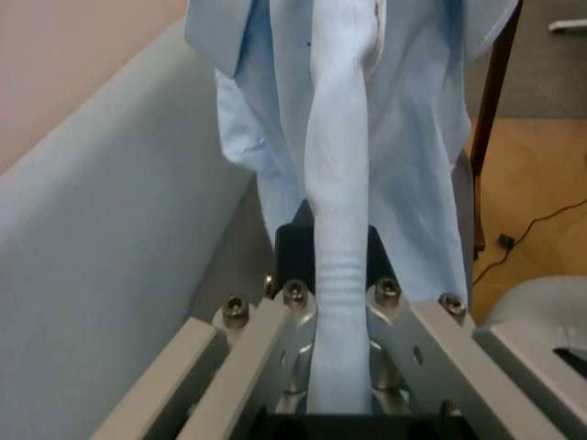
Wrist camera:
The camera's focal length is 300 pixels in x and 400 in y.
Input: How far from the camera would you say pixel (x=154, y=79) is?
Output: It's 66.3 cm away.
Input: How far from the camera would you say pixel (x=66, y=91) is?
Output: It's 58.6 cm away.
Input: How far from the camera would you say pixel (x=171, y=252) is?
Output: It's 69.5 cm away.
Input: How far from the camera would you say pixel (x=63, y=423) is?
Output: It's 50.8 cm away.
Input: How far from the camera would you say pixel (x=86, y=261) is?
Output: It's 53.0 cm away.
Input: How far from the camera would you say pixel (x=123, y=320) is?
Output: It's 60.0 cm away.
